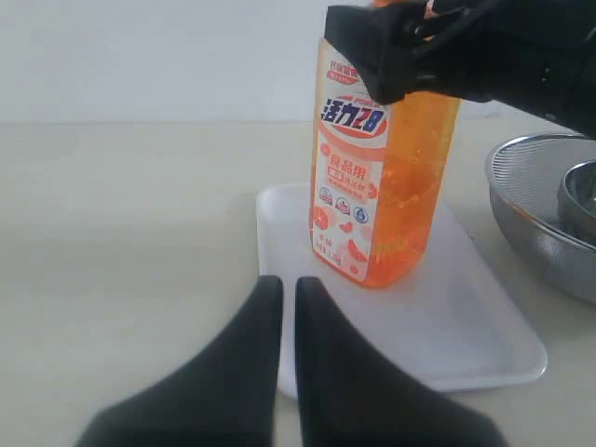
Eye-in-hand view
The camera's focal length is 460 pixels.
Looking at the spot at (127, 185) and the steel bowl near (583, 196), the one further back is the spot at (127, 185).
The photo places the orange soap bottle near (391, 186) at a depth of thirteen inches.
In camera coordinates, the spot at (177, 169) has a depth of twenty-two inches.
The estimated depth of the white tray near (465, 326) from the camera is fourteen inches.
